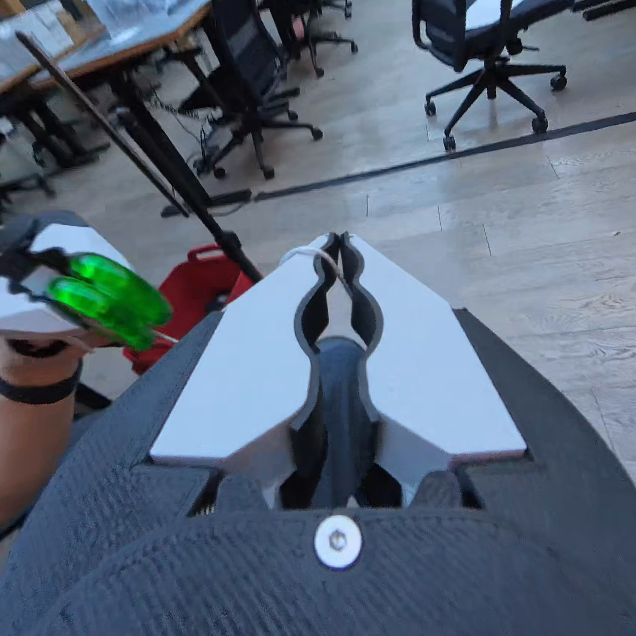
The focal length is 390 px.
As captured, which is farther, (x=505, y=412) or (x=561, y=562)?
(x=505, y=412)

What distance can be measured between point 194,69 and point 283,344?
2.08 m

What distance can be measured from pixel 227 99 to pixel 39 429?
1884mm

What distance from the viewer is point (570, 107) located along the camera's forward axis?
5.157 ft

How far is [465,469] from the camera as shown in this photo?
0.07 meters

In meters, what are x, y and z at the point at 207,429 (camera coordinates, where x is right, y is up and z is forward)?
(-0.019, -0.019, 0.073)

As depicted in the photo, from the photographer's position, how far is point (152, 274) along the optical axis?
1.96 m

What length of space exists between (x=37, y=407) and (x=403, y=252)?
4.077 ft

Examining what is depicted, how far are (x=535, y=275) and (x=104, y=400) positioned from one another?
4.598 ft

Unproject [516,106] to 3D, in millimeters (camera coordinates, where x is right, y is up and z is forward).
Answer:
(955, 1025, 1710)

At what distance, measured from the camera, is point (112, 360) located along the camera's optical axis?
1676 millimetres

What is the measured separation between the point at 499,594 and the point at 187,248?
2099mm

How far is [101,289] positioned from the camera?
0.653 feet

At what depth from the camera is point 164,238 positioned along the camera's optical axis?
2.13 m

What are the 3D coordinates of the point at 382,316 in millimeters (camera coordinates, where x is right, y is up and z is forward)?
(16, 1, 94)

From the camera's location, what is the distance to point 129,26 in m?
1.71

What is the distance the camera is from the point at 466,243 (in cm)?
135.4

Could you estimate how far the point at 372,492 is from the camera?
653mm
